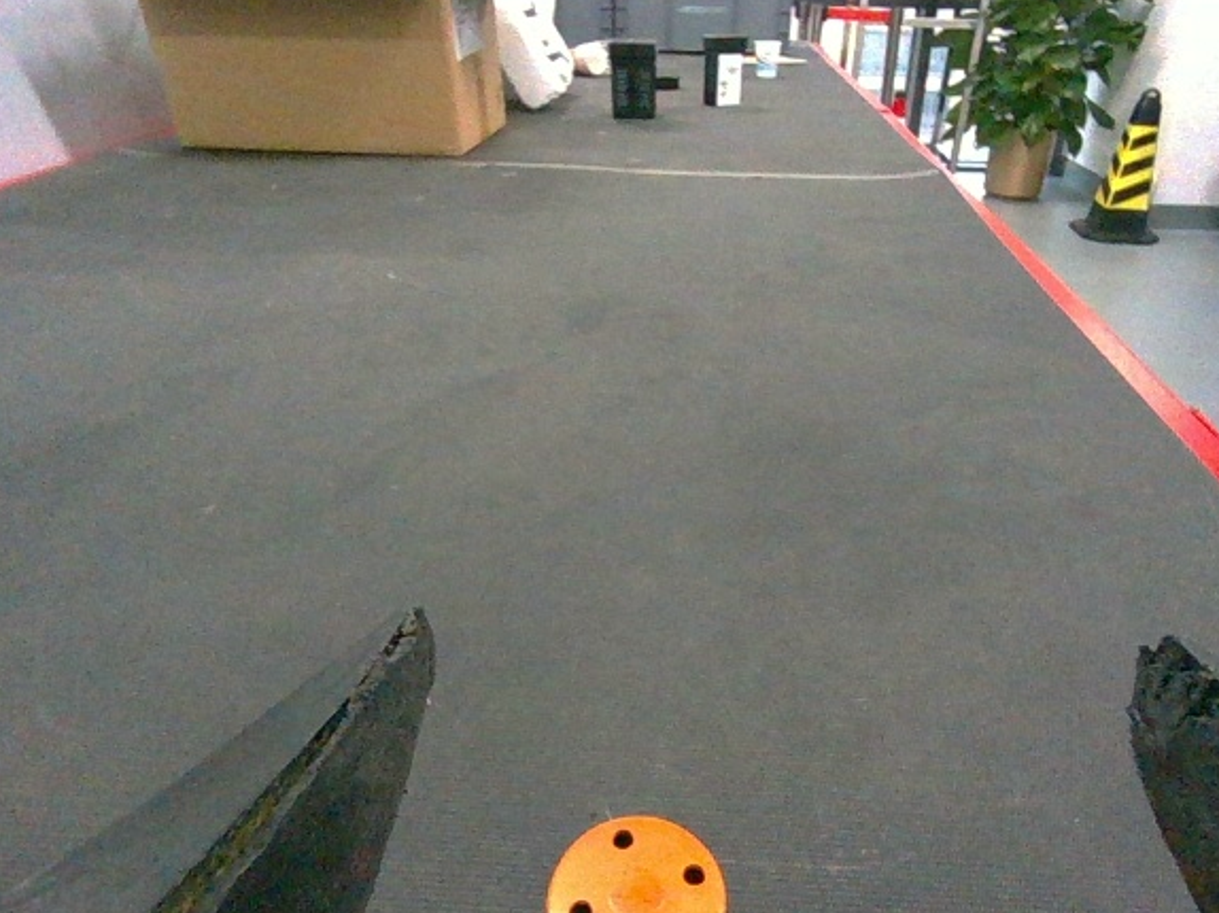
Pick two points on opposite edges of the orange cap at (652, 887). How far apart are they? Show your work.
Physical size ≈ 4.6 cm
Endpoints: (548, 887), (727, 887)
Size in the image = 727 - 548 = 179 px
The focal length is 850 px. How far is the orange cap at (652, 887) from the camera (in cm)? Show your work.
Distance from the camera = focal length * physical size / size in the image = 850 * 4.6 / 179 = 21.8 cm
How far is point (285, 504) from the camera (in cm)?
50.4
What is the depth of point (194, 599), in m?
0.429
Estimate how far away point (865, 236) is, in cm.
101.5
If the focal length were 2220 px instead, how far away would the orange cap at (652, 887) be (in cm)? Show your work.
Distance from the camera = focal length * physical size / size in the image = 2220 * 4.6 / 179 = 57.1 cm
